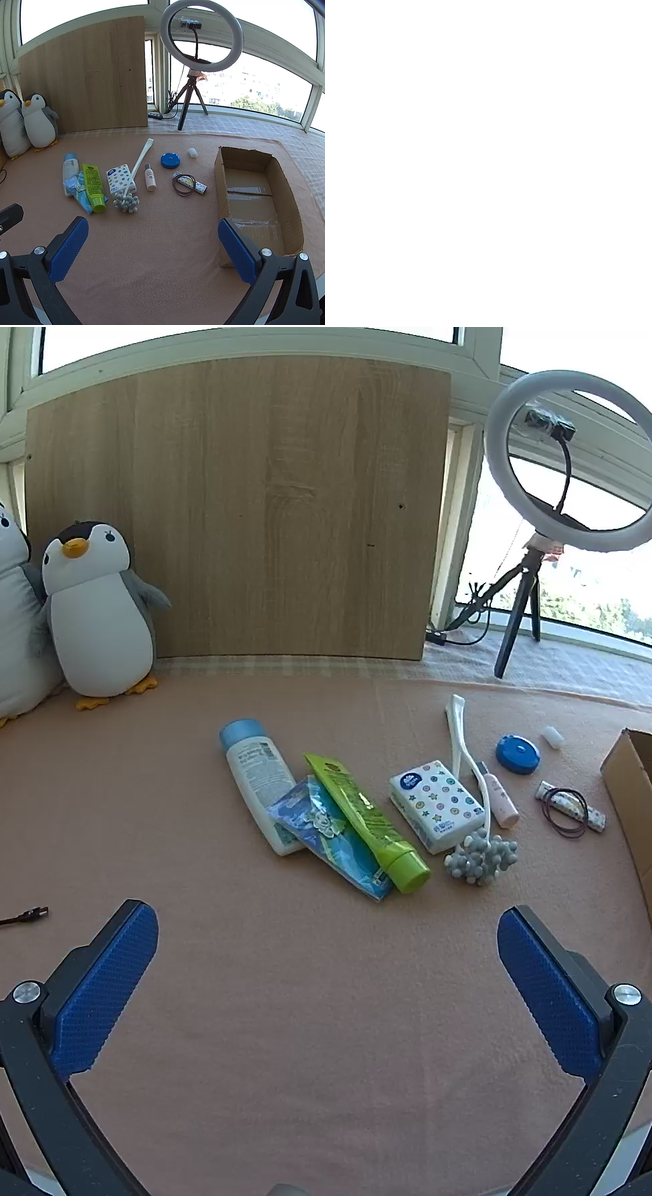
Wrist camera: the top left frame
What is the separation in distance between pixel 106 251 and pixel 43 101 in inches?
20.81

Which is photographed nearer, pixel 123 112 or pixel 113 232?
pixel 113 232

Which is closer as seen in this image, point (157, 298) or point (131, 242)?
point (157, 298)

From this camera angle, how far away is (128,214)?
29.2 cm

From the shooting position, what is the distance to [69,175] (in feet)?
1.100

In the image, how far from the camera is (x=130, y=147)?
454mm

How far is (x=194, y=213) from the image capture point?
29.6 centimetres

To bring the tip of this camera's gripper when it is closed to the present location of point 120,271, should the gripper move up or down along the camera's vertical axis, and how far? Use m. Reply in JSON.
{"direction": "down", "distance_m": 0.138}

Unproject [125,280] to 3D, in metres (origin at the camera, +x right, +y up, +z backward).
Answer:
(-0.058, -0.193, -0.195)

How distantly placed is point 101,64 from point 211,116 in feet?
1.571

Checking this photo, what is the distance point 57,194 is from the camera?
31.8 centimetres

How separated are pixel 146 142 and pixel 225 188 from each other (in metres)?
0.289

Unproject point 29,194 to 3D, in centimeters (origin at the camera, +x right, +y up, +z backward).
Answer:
(-37.7, -8.3, -31.0)

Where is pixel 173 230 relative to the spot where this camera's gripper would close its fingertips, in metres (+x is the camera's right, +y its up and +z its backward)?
(0.030, -0.081, -0.142)

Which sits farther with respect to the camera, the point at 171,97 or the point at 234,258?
the point at 171,97

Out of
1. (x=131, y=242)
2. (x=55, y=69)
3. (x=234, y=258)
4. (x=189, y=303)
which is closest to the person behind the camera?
(x=234, y=258)

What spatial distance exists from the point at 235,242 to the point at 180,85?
0.611 meters

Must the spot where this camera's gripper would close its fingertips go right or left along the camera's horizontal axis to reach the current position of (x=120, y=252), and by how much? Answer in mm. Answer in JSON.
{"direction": "left", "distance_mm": 66}

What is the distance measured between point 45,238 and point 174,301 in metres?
0.288

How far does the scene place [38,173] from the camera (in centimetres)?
37.1

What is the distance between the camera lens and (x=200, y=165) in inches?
15.65

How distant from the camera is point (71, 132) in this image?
0.537 metres

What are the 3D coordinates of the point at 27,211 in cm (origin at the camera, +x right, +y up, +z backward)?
(-35.0, -12.1, -27.0)

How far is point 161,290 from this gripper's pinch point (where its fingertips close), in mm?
169

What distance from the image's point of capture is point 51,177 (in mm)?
358

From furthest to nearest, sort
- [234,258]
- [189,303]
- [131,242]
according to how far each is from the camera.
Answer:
[131,242]
[189,303]
[234,258]

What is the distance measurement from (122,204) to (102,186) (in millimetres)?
82
